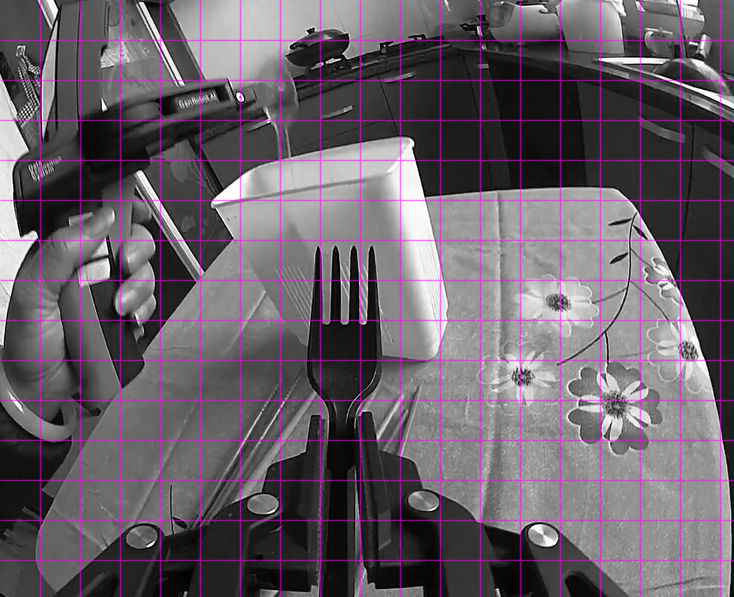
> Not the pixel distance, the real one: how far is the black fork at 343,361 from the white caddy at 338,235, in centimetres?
11.9
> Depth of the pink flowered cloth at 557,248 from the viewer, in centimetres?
35.5
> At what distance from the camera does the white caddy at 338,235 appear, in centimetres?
23.6
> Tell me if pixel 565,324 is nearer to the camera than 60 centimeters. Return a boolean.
True
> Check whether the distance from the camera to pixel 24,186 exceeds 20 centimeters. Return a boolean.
False
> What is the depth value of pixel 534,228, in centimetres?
39.1
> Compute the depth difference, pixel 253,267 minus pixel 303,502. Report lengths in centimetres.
21.4
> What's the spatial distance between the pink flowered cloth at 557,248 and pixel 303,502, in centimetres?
35.8
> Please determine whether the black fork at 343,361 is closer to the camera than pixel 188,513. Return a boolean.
True
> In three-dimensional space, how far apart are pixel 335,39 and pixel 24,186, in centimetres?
185.6
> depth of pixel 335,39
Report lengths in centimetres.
154.0
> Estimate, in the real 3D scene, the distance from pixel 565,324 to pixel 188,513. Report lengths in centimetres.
33.5
